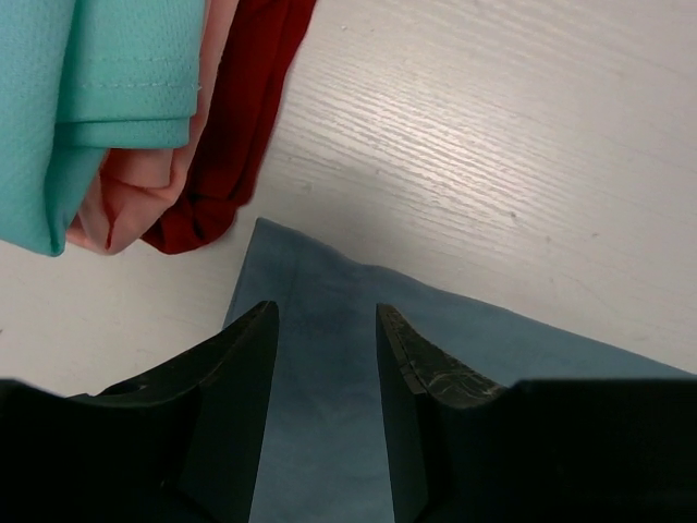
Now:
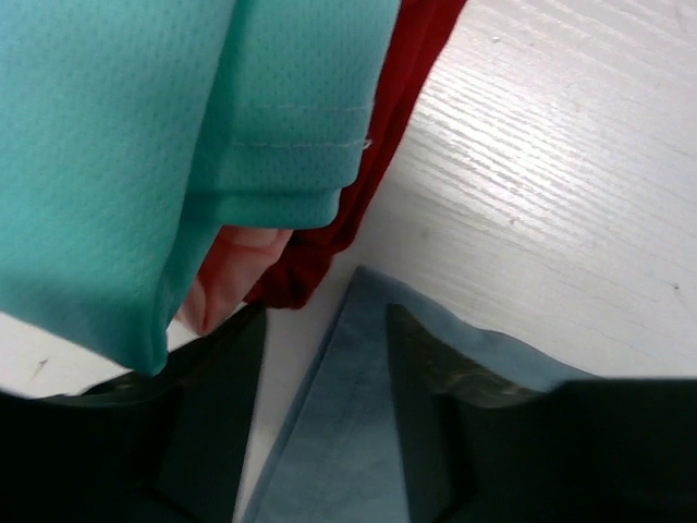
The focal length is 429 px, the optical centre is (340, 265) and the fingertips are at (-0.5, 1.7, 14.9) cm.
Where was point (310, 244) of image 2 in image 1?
[210, 199]
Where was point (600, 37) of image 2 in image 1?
[422, 21]
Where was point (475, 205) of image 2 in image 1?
[345, 160]
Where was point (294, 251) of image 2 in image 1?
[197, 205]
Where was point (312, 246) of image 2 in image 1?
[212, 201]
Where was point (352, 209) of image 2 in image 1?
[243, 169]
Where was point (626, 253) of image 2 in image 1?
[470, 190]
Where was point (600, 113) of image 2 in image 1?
[431, 79]
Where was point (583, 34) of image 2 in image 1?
[408, 20]
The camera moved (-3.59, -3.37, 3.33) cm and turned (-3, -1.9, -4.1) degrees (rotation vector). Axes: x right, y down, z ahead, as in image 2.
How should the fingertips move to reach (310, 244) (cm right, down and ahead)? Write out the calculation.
Match in image 1: (210, 199)
Lens distortion: small
Corrected for the turn = (210, 199) rotated by (3, 1.9, 4.1) degrees = (230, 168)
Disparity in x = 230 − 310 = -80 px
Pixels from centre = 230 − 340 = -110 px
Depth = (focal length × move right − pixels from centre × move ahead) ÷ disparity = (429 × (-3.59) − (-110) × 3.33) ÷ (-80) = (-1540.11 − (-366.3)) ÷ (-80) = -1173.81 ÷ (-80) = 14.7 cm
Right of the camera = (x − centre x) × depth ÷ focal length = (310 − 340) × 14.7 ÷ 429 = -1.0 cm
Down from the camera = (y − centre y) × depth ÷ focal length = (244 − 265) × 14.7 ÷ 429 = -0.7 cm
From the fingertips = (right, down, depth) − fingertips = (-1.0, -0.7, 14.7) − (-0.5, 1.7, 14.9) = (-0.5, -2.4, -0.2) cm
Between the fingers? no
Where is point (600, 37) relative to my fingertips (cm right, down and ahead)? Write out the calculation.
Match in image 1: (422, 21)
Lens distortion: small
Corrected for the turn = (422, 21) rotated by (3, 1.9, 4.1) degrees = (459, -4)
Disparity in x = 459 − 600 = -141 px
Pixels from centre = 459 − 340 = 119 px
Depth = (focal length × move right − pixels from centre × move ahead) ÷ disparity = (429 × (-3.59) − 119 × 3.33) ÷ (-141) = (-1540.11 − 396.27) ÷ (-141) = -1936.38 ÷ (-141) = 13.7 cm
Right of the camera ≈ 8.4 cm
Down from the camera ≈ -7.3 cm
From the fingertips = (right, down, depth) − fingertips = (8.4, -7.3, 13.7) − (-0.5, 1.7, 14.9) = (8.9, -9.0, -1.2) cm
Between the fingers? no
